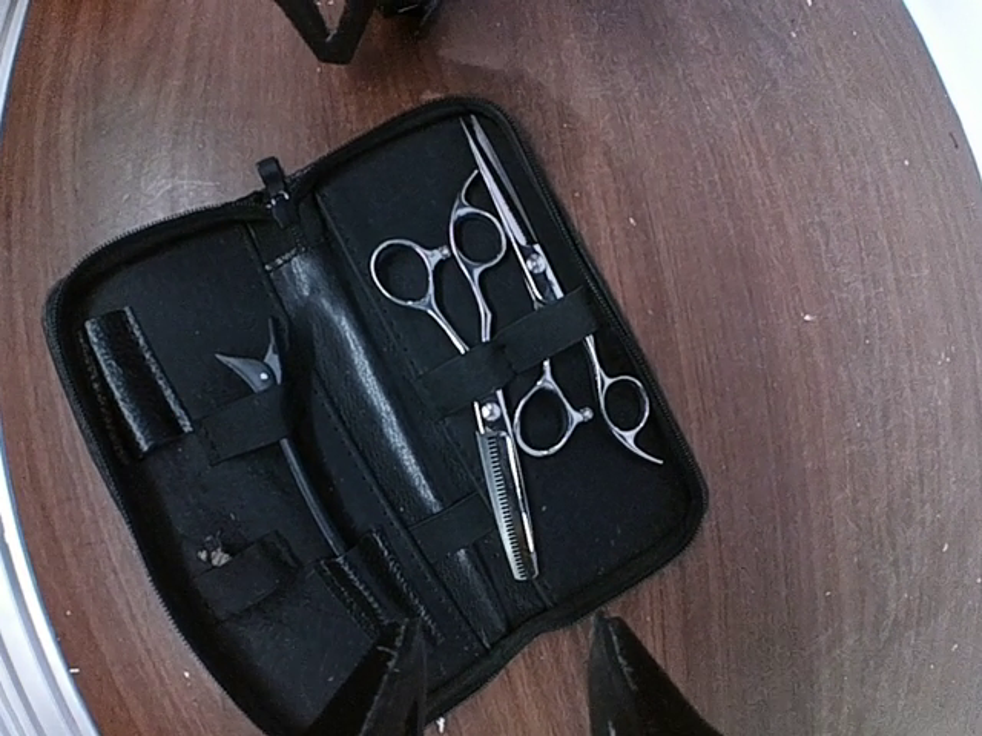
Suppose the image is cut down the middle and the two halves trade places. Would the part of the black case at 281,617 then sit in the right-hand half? Yes.
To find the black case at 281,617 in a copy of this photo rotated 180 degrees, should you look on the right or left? Right.
